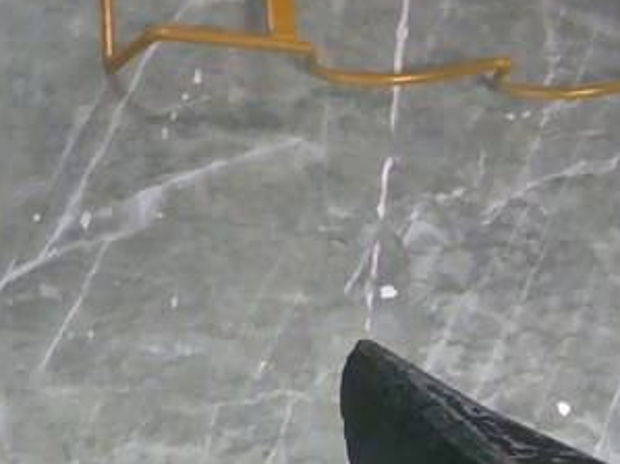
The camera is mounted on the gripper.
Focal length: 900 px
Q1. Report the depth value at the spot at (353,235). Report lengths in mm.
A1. ~411 millimeters.

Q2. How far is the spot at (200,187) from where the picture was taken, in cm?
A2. ~37.4 centimeters.

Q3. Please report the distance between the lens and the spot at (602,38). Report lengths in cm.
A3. ~52.0 centimeters.

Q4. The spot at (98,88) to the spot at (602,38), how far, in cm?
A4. ~29.2 centimeters.

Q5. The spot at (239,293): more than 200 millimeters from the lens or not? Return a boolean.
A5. True

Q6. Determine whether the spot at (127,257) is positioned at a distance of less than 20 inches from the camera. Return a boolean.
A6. True

